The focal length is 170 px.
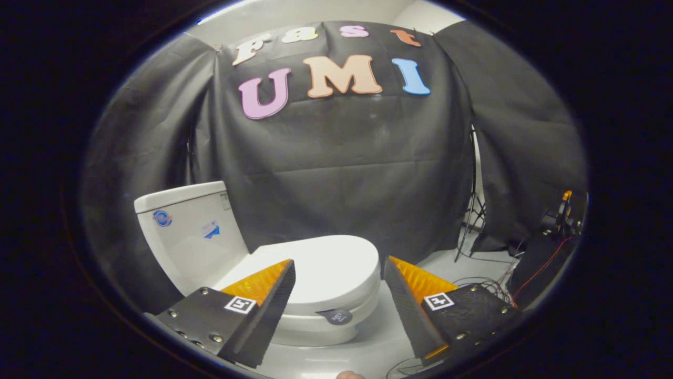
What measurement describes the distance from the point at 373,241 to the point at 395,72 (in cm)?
105.3

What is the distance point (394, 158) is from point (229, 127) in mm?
898

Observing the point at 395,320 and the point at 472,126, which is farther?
the point at 472,126

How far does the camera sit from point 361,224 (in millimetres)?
824

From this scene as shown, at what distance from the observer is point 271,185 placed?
2.623 ft

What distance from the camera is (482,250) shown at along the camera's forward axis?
81.0 cm

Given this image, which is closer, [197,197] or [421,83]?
[197,197]

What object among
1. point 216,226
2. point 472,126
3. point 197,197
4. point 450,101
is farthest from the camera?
point 472,126

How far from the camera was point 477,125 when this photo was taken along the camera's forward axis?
719mm

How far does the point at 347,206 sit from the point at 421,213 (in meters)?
0.38

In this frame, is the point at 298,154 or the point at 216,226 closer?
the point at 216,226

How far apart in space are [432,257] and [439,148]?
75.1 centimetres

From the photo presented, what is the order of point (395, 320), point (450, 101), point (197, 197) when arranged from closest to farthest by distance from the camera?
point (197, 197)
point (395, 320)
point (450, 101)

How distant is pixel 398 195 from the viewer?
2.585 ft

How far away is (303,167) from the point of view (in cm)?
78.2

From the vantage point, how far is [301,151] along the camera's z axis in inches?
30.28

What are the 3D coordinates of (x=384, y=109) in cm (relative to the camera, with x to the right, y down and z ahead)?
(20.8, -48.3, 72.3)

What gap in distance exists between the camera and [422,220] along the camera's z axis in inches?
32.32

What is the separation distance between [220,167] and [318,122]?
593mm

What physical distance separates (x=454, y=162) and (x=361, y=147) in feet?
1.68

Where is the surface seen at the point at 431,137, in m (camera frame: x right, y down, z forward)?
(0.443, -0.335, 0.721)

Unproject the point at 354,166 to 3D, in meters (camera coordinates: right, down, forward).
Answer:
(0.058, -0.157, 0.779)

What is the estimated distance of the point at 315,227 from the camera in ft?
2.75
